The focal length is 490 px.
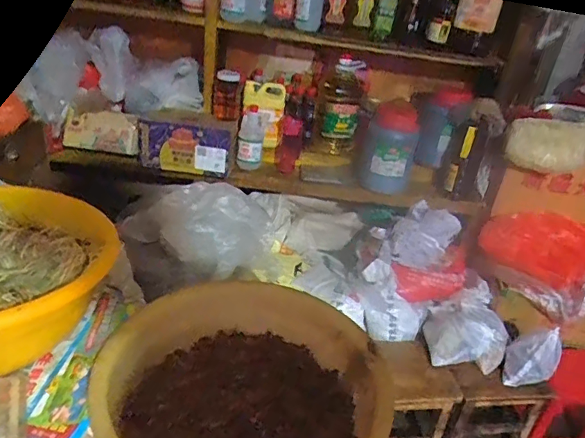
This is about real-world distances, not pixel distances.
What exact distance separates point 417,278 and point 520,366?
1.260 feet

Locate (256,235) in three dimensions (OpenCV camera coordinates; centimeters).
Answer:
(-11.8, 5.5, 158.7)

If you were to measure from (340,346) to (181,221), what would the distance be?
29.19 inches

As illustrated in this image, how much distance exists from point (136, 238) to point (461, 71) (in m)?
1.106

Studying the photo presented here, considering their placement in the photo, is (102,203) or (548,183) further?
(102,203)

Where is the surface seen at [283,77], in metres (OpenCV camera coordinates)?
(-0.038, -0.570, 1.962)

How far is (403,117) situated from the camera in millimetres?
1643

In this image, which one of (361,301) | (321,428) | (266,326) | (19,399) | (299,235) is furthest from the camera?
(299,235)

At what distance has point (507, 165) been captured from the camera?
143.4 centimetres

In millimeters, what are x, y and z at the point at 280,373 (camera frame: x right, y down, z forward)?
(-21, 262, 826)

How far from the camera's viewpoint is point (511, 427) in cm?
136.8

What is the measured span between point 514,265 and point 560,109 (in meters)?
0.487

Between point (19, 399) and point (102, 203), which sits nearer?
point (19, 399)

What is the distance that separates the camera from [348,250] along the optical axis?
1.731 metres

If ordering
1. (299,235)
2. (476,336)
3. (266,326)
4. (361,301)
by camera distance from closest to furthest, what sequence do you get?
(266,326) < (476,336) < (361,301) < (299,235)

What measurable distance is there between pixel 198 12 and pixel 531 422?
5.298ft

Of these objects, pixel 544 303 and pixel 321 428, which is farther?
pixel 544 303

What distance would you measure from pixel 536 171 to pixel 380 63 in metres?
0.607

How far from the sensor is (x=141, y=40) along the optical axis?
185.2 centimetres

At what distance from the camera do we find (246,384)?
80.1 centimetres

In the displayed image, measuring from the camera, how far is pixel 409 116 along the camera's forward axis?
5.449 ft

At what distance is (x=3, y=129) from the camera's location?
1.477m

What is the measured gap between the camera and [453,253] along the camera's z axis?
59.89 inches
